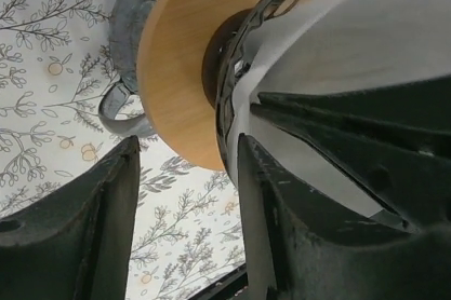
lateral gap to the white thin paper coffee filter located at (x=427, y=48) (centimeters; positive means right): 10.7
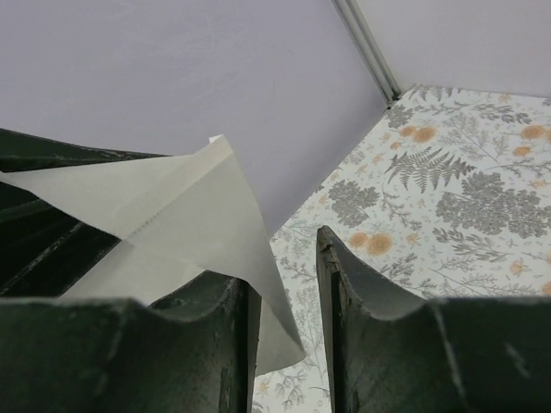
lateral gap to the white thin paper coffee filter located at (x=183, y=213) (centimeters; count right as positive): -3.5
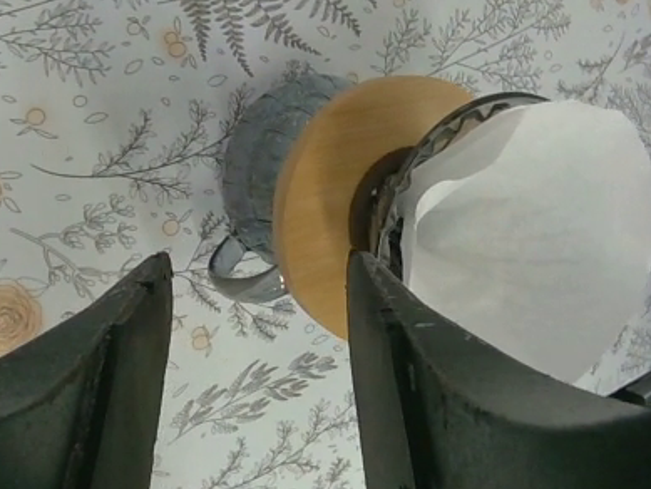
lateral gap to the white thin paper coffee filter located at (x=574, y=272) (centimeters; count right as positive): 11.5
